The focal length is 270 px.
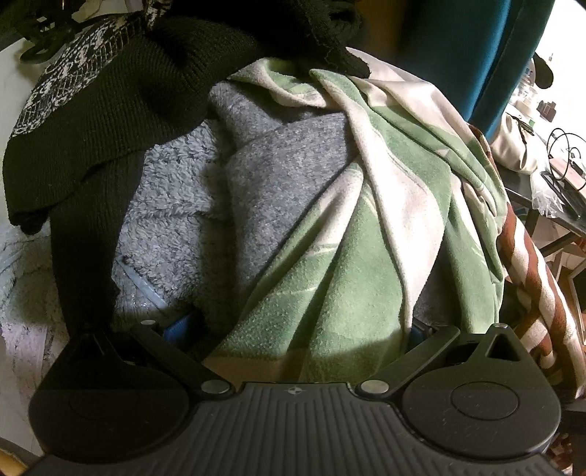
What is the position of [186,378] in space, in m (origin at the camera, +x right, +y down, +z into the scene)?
(-0.028, 0.036, 0.061)

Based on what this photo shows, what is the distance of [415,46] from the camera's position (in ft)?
0.637

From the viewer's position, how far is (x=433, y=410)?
0.151ft

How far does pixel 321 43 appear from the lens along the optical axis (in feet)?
0.364

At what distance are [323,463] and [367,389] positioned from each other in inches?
1.00

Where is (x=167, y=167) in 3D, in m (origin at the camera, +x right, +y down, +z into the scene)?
(-0.059, -0.034, 0.115)

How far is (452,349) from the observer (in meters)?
0.076

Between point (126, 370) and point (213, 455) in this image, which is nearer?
point (213, 455)

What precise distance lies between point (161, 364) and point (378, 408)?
0.194 feet

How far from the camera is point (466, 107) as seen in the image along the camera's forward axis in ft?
0.695

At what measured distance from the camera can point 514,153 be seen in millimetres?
362

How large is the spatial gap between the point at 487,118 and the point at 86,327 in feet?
1.171

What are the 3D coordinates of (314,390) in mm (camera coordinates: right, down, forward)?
(5, 36, 58)

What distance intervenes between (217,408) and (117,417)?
2.4cm

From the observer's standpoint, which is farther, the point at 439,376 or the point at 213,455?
the point at 439,376

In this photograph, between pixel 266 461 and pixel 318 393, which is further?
pixel 318 393

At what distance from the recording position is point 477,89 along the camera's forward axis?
0.627 feet

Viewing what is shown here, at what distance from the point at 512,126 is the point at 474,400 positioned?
0.545 m

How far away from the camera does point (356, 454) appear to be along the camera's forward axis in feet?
0.125

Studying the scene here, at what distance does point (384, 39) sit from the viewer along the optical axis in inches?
8.14

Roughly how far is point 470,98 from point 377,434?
11.41 inches
